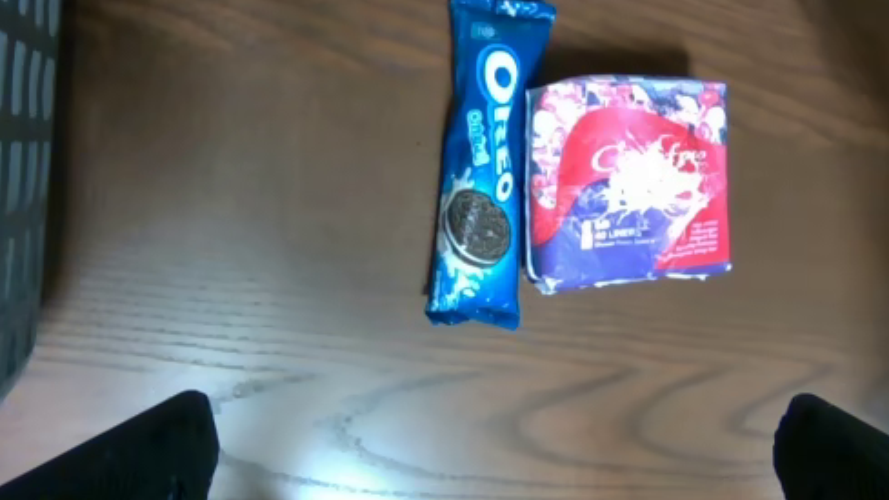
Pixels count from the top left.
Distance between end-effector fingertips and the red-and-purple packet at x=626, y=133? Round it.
~27cm
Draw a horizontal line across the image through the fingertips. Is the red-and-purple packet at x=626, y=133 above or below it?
above
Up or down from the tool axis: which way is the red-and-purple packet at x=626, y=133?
down
